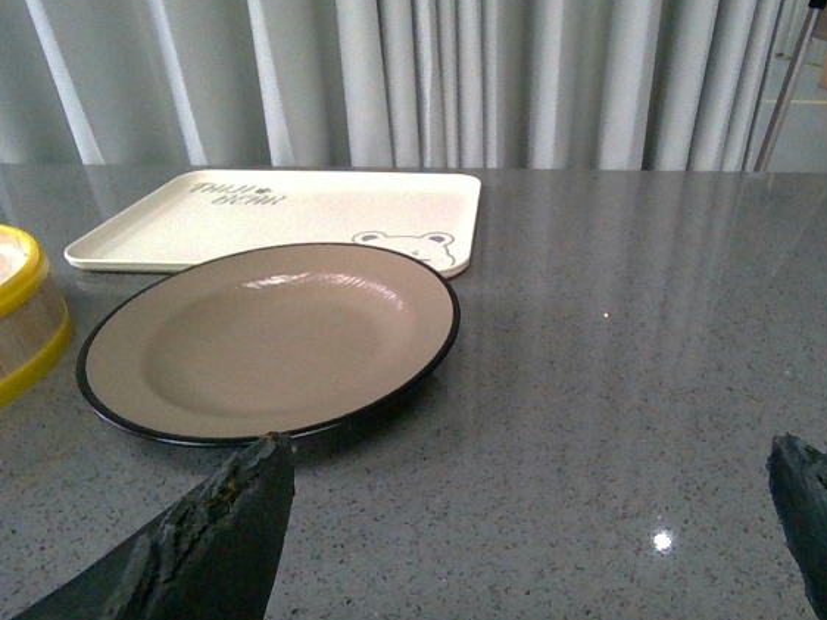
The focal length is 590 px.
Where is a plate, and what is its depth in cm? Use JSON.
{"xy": [256, 342], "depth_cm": 39.5}
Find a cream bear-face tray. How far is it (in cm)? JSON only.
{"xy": [208, 215], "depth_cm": 64.5}
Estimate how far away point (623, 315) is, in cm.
46.2
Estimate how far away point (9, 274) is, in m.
0.401
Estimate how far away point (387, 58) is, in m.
0.734
